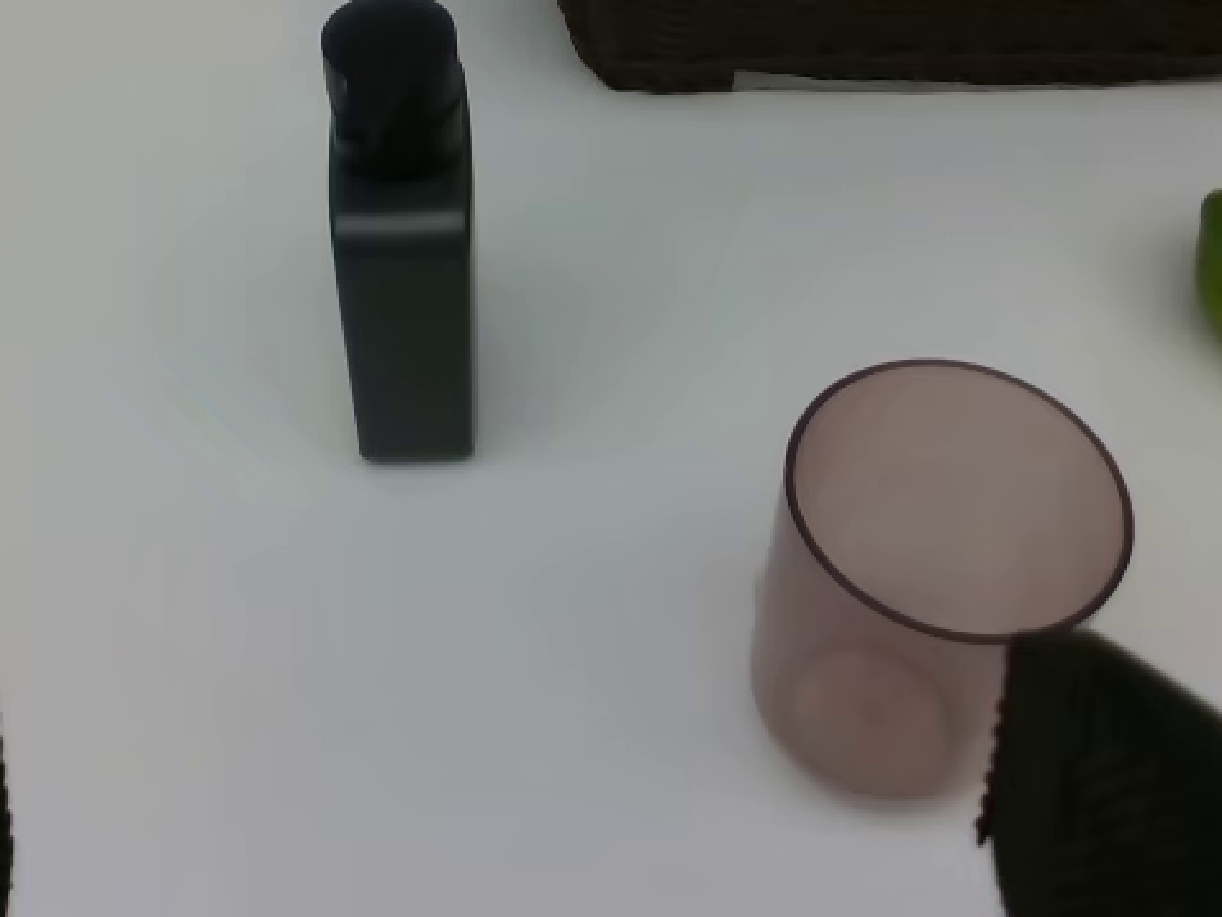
Horizontally speaking, does the dark pump bottle seen at (x=399, y=147) need to move left or right to be in the middle of the image?

right

Is the mauve cup seen at (x=958, y=512) too wide for fingers limited to a 0.1 metres opening?

No

What is the camera-frame offset (left/right, up/down, forward/back) of the mauve cup seen at (x=958, y=512) relative to the dark pump bottle seen at (x=399, y=147)? Use meters. A rough figure will do. Count right and down and forward as positive.

0.13, 0.08, 0.00

